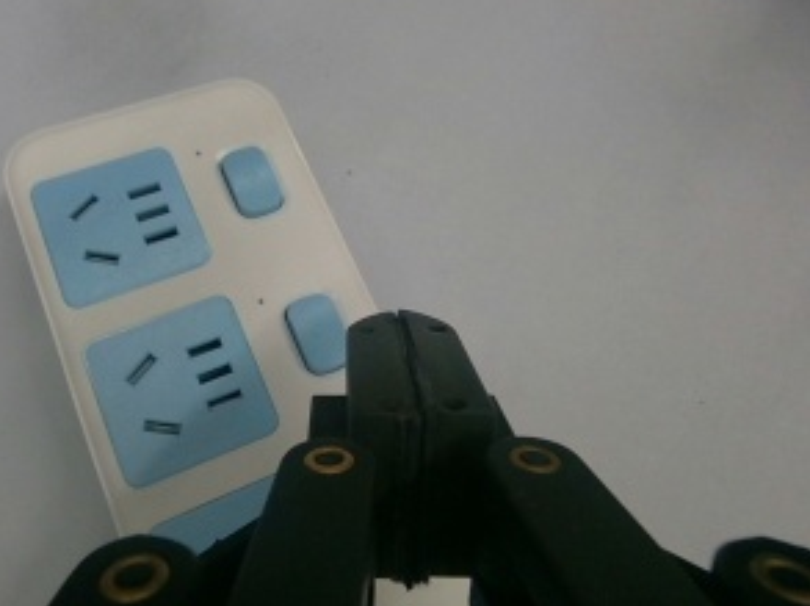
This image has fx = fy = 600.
The span of the small blue switch at pixel (247, 172) from edge to edge is 1.3 cm.
